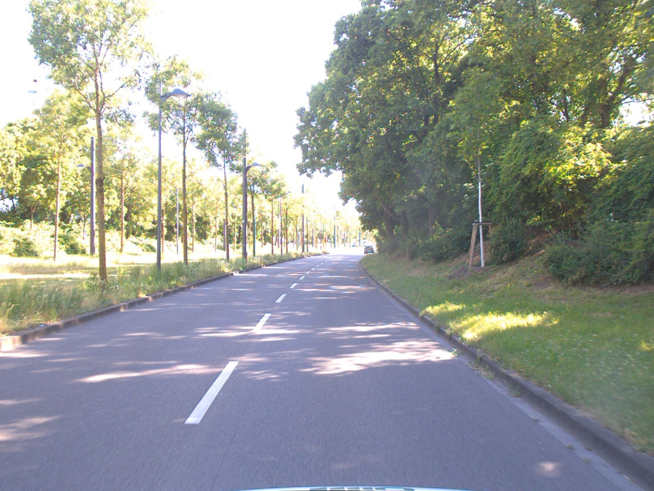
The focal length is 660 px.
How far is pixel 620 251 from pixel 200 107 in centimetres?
1641

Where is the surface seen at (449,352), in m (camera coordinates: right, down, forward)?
(1.80, 1.49, 9.66)

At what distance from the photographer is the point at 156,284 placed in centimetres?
1858

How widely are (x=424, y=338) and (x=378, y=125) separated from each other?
15.9 metres

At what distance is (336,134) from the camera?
126ft

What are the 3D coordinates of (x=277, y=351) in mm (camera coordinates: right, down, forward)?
(-713, 1464, 9587)

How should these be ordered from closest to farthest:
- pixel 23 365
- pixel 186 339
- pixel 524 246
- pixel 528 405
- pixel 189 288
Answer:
pixel 528 405
pixel 23 365
pixel 186 339
pixel 524 246
pixel 189 288

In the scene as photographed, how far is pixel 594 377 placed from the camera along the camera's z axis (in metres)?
6.39

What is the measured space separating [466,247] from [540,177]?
6.97 meters

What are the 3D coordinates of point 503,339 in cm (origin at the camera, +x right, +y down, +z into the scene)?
(238, 121, 890)

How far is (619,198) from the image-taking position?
1540cm

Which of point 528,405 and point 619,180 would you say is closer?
point 528,405

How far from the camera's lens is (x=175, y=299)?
1825 centimetres

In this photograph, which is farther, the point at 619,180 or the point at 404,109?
the point at 404,109

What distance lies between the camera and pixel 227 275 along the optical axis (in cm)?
2958

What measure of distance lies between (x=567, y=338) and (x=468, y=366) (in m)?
1.41

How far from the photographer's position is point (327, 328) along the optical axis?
40.2 feet

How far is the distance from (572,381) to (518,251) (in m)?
12.1

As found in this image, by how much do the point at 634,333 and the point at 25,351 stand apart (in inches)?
325

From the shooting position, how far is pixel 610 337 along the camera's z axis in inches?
332

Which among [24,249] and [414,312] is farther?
[24,249]

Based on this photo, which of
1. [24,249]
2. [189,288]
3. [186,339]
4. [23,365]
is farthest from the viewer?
[24,249]

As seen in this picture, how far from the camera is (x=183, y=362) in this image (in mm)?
8605
